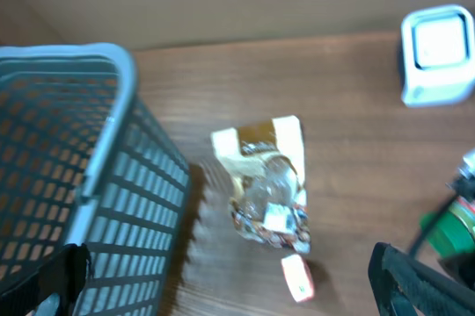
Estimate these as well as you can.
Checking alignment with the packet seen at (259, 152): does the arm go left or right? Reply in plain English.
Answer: Going by the photo, right.
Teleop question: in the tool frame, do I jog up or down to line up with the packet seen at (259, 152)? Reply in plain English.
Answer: You'd move down.
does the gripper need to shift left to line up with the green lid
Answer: No.
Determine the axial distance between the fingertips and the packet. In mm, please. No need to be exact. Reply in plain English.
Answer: Around 372 mm forward.
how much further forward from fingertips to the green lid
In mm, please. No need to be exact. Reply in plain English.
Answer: 195 mm along the approach axis.
